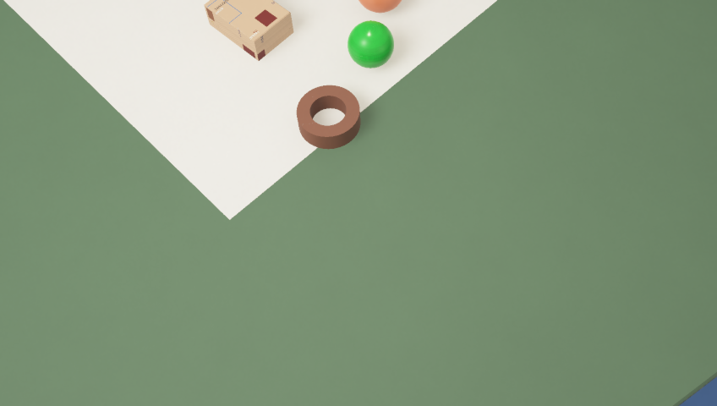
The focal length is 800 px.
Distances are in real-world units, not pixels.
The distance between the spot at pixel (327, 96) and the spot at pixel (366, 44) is 2.3 inches.
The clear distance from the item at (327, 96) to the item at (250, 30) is 2.8 inches.
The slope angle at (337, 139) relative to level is 89 degrees.
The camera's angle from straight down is 29 degrees.
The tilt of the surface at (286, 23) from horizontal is 90 degrees.
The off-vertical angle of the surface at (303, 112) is 90 degrees.
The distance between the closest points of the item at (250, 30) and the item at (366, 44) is 2.4 inches.
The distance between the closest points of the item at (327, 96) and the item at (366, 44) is 1.2 inches.
